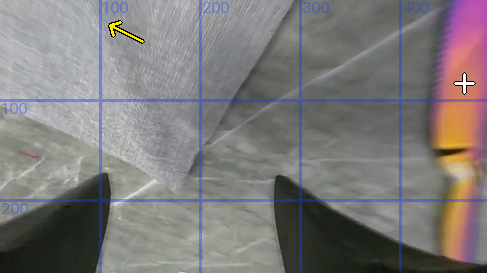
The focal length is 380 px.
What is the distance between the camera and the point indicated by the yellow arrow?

roughly 0.160 metres

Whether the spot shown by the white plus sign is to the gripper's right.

yes

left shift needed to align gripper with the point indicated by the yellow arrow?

yes

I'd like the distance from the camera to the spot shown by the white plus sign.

roughly 0.147 metres

